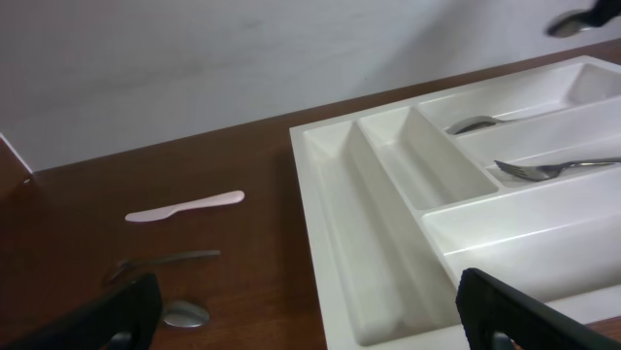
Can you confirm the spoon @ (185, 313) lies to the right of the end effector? no
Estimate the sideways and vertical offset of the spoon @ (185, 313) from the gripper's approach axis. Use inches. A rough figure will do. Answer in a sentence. The in-plane displacement from the gripper axis to the spoon @ (185, 313) amounts to 4 in to the left and 6 in down.
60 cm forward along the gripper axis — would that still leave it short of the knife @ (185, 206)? no
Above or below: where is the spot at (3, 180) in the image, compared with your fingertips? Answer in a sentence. The spot at (3, 180) appears above the fingertips in the image.
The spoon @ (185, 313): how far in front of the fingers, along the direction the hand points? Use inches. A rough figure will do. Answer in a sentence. For the fingertips to be even with the spoon @ (185, 313), the arm must advance 5 in.
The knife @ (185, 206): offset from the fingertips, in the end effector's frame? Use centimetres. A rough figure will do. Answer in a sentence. Using the gripper's own axes, the move from the fingertips to the knife @ (185, 206) is 17 cm to the left, 15 cm down and 29 cm forward.
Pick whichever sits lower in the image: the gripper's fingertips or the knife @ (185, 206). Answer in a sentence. In the image, the gripper's fingertips appear lower than the knife @ (185, 206).
